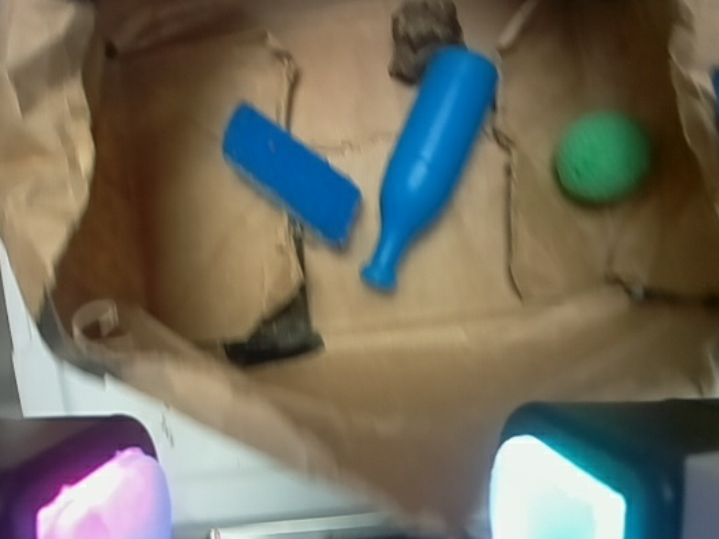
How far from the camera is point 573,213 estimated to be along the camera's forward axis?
0.760 feet

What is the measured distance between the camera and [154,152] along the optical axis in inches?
8.86

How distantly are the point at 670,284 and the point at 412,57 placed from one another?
15.0cm

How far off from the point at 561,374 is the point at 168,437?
0.634 ft

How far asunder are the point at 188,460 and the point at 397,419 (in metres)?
0.126

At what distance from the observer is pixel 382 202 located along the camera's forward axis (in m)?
0.208

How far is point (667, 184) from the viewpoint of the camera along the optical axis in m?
0.210

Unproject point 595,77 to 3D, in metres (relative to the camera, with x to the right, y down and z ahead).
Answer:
(0.118, -0.096, 0.230)

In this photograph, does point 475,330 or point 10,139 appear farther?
point 475,330

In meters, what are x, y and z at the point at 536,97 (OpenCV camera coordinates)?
(0.088, -0.086, 0.231)

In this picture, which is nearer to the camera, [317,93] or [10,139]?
[10,139]

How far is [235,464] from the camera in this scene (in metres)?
0.228

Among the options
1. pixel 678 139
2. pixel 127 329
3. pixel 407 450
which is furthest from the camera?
pixel 678 139

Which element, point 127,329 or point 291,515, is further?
point 291,515

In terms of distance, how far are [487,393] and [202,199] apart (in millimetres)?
163

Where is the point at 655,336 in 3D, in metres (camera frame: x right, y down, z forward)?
(0.109, 0.024, 0.168)

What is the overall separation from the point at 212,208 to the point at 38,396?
14.4cm

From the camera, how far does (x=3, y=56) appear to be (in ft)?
0.391

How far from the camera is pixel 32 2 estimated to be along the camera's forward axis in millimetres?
119

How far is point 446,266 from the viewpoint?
0.751 ft

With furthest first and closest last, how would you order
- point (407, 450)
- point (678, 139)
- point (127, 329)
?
point (678, 139), point (407, 450), point (127, 329)

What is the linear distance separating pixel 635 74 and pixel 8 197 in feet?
0.872

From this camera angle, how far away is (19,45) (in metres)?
0.120
